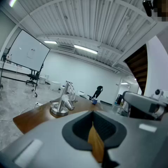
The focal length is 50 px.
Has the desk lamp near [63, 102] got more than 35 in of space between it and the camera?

No

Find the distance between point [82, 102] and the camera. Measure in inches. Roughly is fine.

That's 31 in.

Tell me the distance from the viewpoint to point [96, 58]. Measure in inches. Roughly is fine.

About 119 in from the camera.

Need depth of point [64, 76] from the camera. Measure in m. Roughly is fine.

Approximately 3.36 m.

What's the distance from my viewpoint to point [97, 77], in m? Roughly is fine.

Maybe 3.15 m.

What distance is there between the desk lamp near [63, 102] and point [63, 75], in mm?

Approximately 3315 mm.

